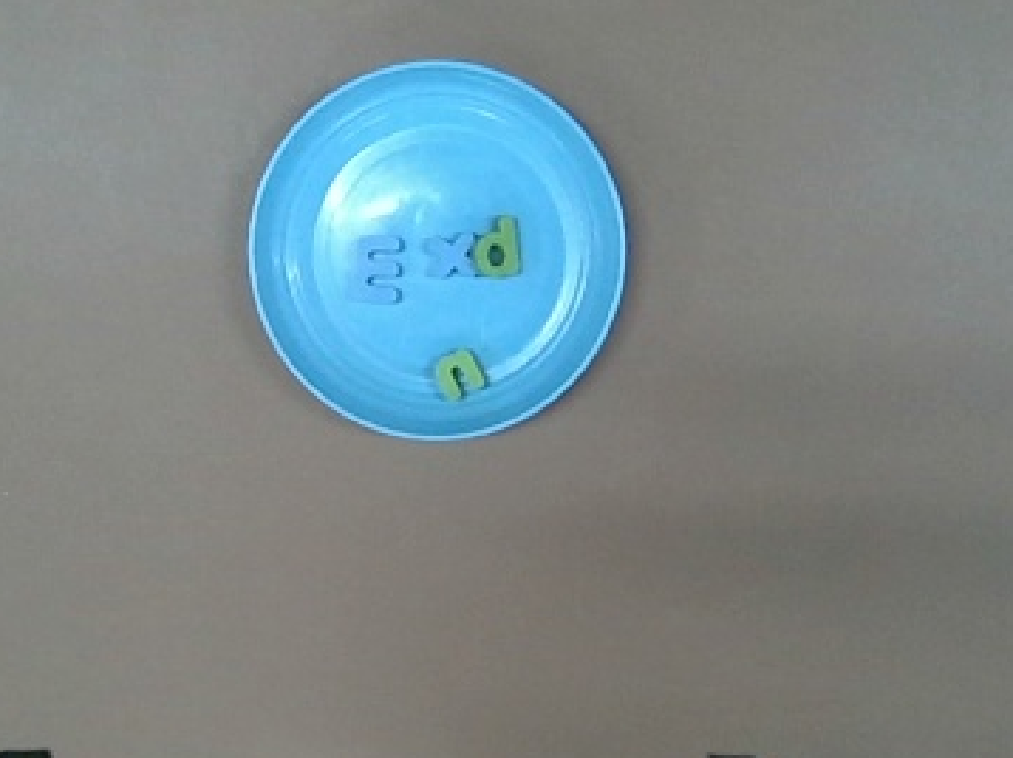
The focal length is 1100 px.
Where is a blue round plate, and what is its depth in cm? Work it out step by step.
Location: (434, 222)
Opposite edges: (437, 63), (437, 439)
Apparent size = 439 − 63 = 376 px
Physical size ≈ 19.8 cm
Distance = focal length × physical size ÷ apparent size = 1100 × 19.8 ÷ 376 = 57.9 cm
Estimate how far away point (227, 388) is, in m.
0.617
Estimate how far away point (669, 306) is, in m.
0.606
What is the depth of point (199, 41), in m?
0.588
